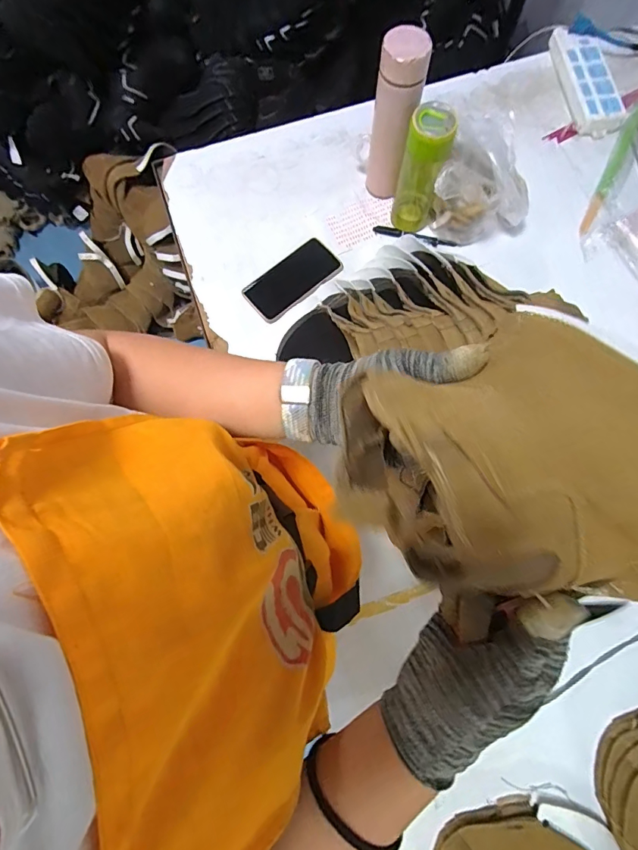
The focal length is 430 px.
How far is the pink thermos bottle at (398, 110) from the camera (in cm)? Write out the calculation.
Opposite edges: (409, 24), (384, 199)
True size ≈ 27.1 cm
Size in pixels = sqrt((409 - 384)^2 + (199 - 24)^2) = 177 px
Distance from the camera = focal length * true size / size in pixels = 430 * 27.1 / 177 = 65.8 cm
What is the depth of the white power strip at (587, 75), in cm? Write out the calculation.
Opposite edges: (562, 27), (604, 135)
True size ≈ 21.7 cm
Size in pixels = sqrt((604 - 562)^2 + (135 - 27)^2) = 116 px
Distance from the camera = focal length * true size / size in pixels = 430 * 21.7 / 116 = 80.4 cm
